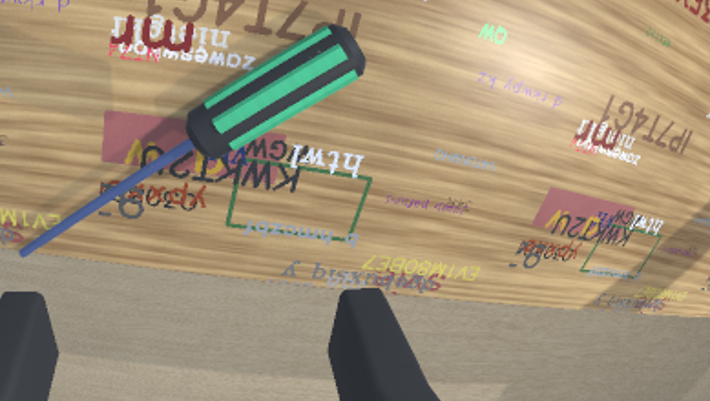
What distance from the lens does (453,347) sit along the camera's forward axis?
1.449 m

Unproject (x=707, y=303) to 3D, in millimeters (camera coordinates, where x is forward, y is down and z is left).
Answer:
(319, 67, -261)

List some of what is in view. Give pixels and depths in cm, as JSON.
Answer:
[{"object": "screwdriver", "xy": [249, 108], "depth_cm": 15.0}]

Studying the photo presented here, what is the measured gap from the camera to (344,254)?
0.214m

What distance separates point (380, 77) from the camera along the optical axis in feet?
0.577

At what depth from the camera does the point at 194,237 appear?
0.193 metres

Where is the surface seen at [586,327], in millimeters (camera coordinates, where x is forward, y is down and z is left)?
(1570, 387, -774)

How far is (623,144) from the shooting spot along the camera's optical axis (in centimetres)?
21.9

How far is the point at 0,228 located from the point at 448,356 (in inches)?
56.37

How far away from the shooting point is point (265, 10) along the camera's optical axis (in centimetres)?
15.4

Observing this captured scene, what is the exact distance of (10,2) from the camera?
128 millimetres

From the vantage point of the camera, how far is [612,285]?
10.73 inches

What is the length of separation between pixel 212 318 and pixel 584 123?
3.655ft

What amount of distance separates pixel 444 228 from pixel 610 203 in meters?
0.090
